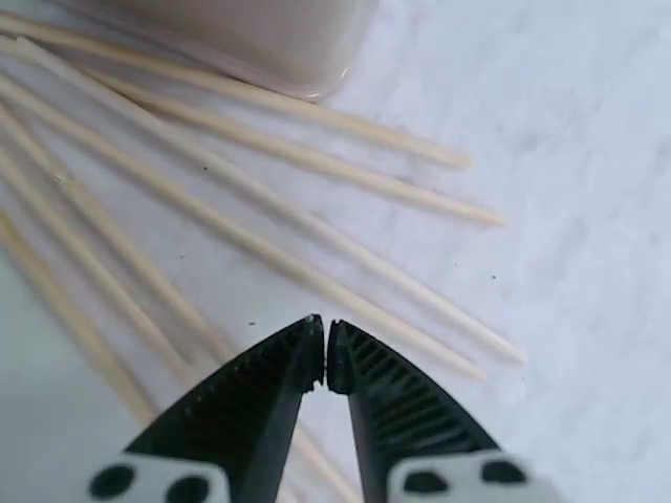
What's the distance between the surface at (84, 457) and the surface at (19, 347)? Roughly 4.5 centimeters.
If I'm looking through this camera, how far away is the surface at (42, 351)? Roughly 17.0 centimeters.
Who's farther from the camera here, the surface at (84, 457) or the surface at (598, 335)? The surface at (598, 335).
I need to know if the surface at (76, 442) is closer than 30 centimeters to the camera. Yes.
